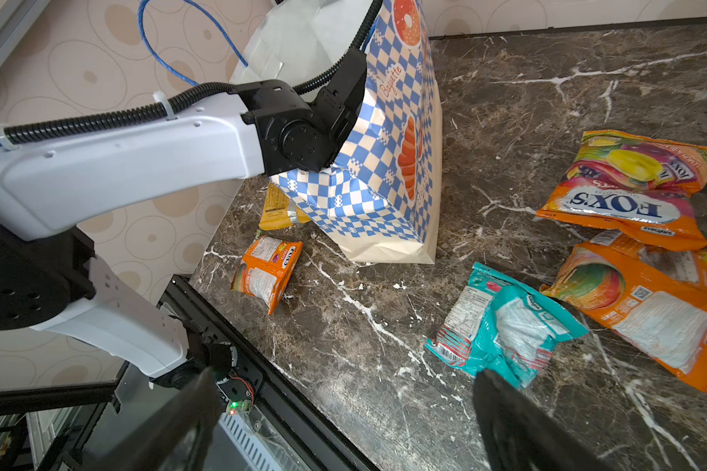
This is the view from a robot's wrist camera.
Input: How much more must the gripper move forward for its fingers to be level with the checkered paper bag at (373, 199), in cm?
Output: 17.9
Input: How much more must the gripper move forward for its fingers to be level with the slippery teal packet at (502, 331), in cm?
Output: 17.3
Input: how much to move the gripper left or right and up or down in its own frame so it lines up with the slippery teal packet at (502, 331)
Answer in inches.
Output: right by 7.2 / down by 5.8
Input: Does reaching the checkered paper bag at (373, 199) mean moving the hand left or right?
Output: right
